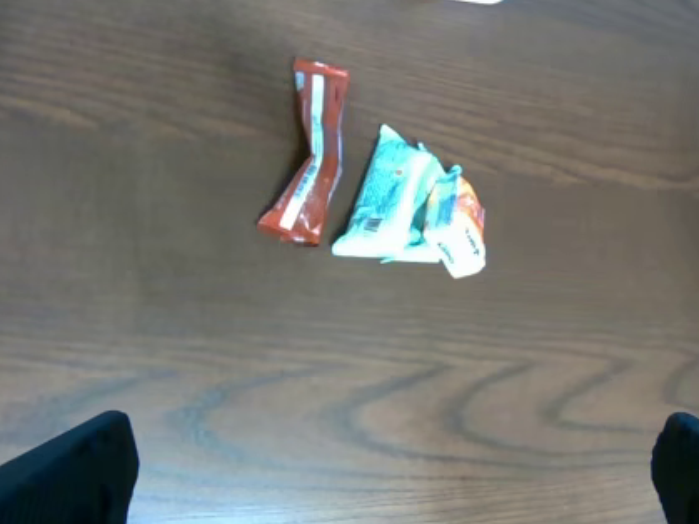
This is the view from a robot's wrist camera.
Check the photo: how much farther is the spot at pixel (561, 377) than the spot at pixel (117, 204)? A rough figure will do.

6cm

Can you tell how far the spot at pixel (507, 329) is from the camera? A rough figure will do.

48cm

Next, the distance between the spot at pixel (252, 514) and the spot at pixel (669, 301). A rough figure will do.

44cm

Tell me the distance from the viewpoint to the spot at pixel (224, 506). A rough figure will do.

39cm

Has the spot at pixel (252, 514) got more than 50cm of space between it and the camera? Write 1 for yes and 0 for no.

0

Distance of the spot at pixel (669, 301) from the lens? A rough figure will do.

53cm

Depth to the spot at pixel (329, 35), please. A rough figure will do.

49cm

